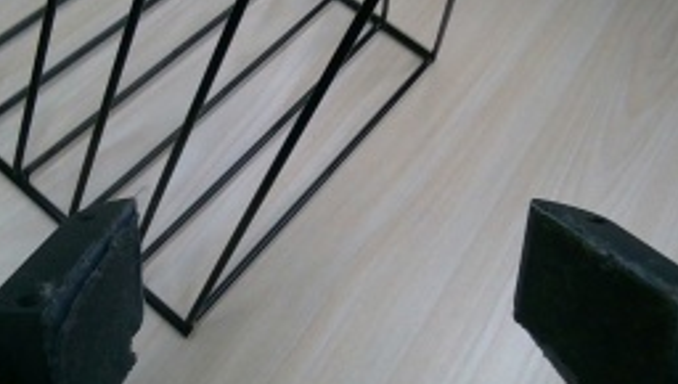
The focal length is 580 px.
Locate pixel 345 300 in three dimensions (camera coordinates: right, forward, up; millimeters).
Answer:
(2, 242, -46)

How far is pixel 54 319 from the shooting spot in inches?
2.51

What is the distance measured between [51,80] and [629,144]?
29.4cm

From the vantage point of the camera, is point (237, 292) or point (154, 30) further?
point (154, 30)

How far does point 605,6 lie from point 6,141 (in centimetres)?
34.5

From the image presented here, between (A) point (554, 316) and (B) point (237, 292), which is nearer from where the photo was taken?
(A) point (554, 316)

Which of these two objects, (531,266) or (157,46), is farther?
(157,46)

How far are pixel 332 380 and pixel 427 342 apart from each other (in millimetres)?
44

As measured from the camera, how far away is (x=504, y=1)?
34.9cm

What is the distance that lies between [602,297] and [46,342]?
74 mm

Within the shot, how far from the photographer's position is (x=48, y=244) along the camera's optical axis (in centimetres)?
7.7

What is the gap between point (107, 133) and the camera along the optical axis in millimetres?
248

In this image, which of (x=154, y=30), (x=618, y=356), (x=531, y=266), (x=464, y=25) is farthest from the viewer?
(x=464, y=25)

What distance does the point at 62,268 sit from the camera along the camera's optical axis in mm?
70

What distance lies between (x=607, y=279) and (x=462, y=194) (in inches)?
7.81

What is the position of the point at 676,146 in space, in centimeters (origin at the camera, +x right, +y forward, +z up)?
(18.0, 32.8, 2.4)

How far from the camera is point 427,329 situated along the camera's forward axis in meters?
0.246

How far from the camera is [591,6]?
36.6cm

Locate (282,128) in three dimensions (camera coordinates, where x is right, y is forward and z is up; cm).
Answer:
(-2.8, 27.1, 3.0)

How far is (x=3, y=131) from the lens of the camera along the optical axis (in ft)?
0.773

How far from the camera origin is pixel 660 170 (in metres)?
0.317

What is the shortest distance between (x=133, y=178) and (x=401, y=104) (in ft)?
0.451

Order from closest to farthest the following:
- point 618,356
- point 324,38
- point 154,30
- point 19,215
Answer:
1. point 618,356
2. point 19,215
3. point 154,30
4. point 324,38
